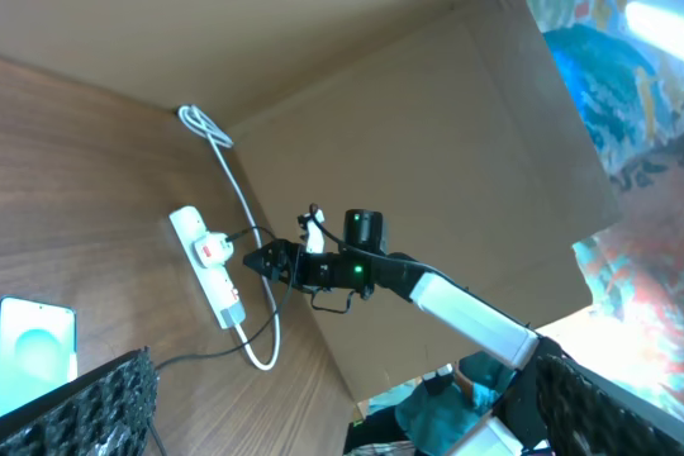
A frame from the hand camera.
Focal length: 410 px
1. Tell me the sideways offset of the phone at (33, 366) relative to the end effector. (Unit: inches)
left 10.6 in
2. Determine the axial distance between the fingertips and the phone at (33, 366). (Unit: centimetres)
18.3 cm
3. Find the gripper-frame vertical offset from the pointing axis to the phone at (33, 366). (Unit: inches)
down 7.1 in
